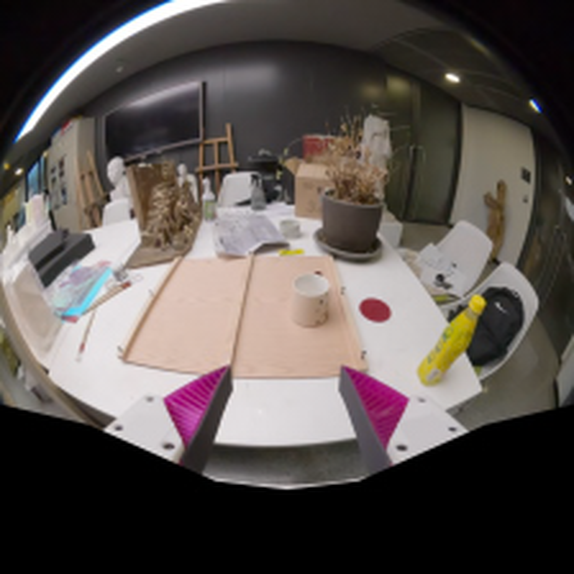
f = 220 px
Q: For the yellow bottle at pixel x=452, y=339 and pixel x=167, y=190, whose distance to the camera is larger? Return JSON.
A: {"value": "pixel x=167, y=190"}
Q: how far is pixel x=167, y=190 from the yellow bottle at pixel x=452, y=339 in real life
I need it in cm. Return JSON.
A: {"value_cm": 109.4}
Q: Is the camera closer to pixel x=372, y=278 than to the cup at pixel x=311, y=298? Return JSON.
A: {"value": false}
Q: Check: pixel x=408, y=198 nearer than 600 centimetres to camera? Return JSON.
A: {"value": true}
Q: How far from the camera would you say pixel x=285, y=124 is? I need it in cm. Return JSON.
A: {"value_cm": 213.0}
